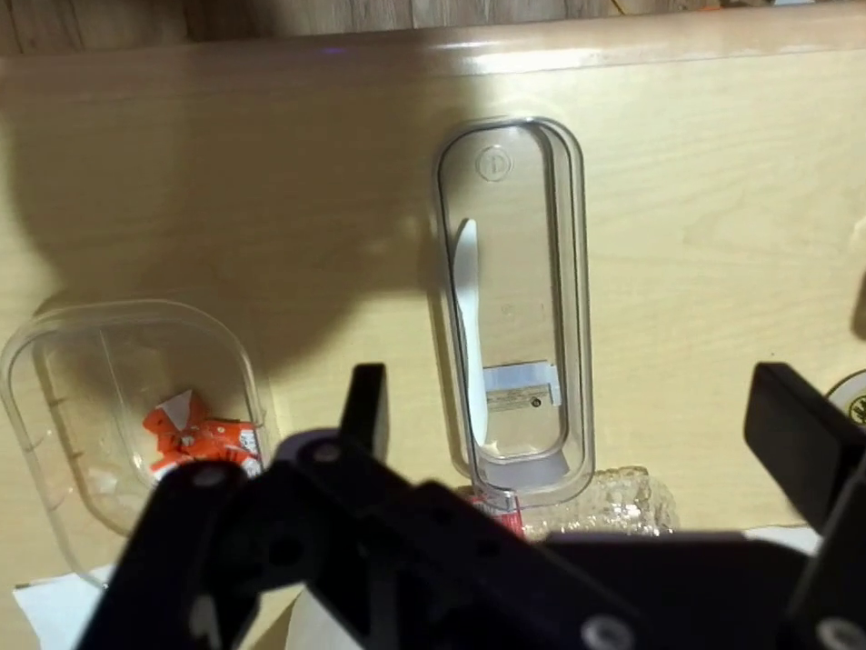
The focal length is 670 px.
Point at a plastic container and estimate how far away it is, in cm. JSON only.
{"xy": [98, 360], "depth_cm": 43.2}
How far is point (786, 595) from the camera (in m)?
0.09
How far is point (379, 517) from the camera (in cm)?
9.1
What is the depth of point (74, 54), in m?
0.37
